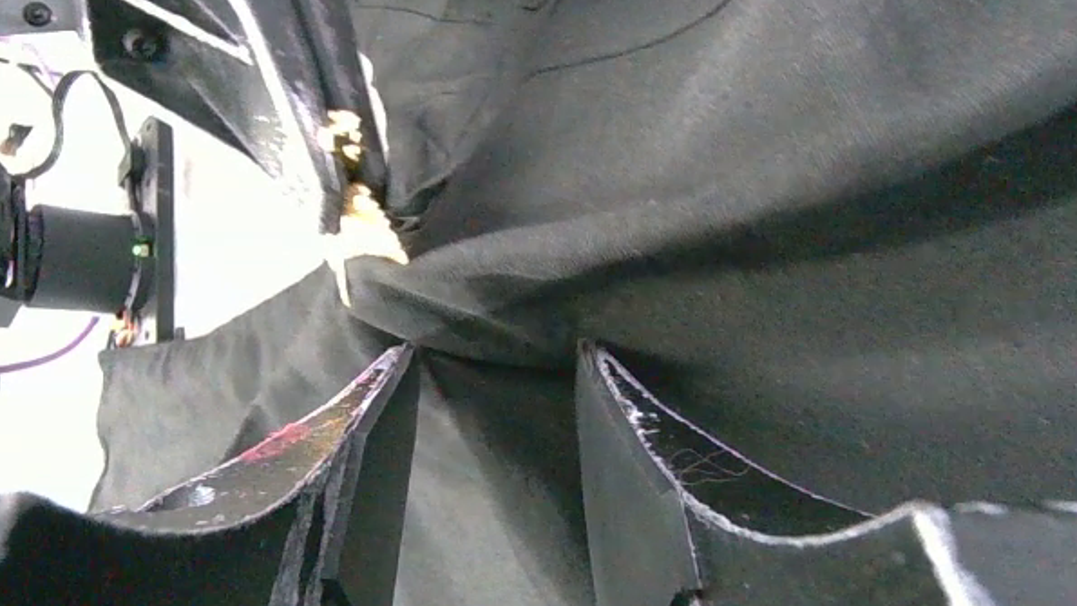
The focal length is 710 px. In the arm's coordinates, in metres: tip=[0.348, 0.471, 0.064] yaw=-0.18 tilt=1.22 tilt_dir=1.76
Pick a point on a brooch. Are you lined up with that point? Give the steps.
Brooch: pixel (355, 198)
Spot straight below the gripper: (603, 369)
Gap right in the image ~ -0.009 m
Gap up in the image ~ 0.031 m
Image right, in the arm's axes = (cos(yaw), sin(yaw)) = (cos(-0.18), sin(-0.18)) = (0.984, -0.179)
Image up, in the arm's axes = (-sin(yaw), cos(yaw)) = (0.179, 0.984)
Move = gap right * image right + gap up * image up = -0.009 * (0.984, -0.179) + 0.031 * (0.179, 0.984) = (-0.003, 0.032) m
Target = tip + move = (0.348, 0.471) + (-0.003, 0.032) = (0.345, 0.503) m
Length of the move = sqrt((-0.003)**2 + 0.032**2) = 0.032 m
Lined up (within 0.02 m)? 0.032 >= 0.02, so no
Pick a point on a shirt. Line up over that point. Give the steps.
Shirt: pixel (480, 312)
Spot straight below the gripper: (603, 369)
Gap right in the image ~ -0.024 m
Gap up in the image ~ 0.014 m
Image right, in the arm's axes = (cos(yaw), sin(yaw)) = (cos(-0.18), sin(-0.18)) = (0.984, -0.179)
Image up, in the arm's axes = (-sin(yaw), cos(yaw)) = (0.179, 0.984)
Move = gap right * image right + gap up * image up = -0.024 * (0.984, -0.179) + 0.014 * (0.179, 0.984) = (-0.021, 0.018) m
Target = tip + move = (0.348, 0.471) + (-0.021, 0.018) = (0.327, 0.489) m
Length of the move = sqrt((-0.021)**2 + 0.018**2) = 0.028 m
Lined up to begin with (within 0.02 m)? 0.028 >= 0.02, so no
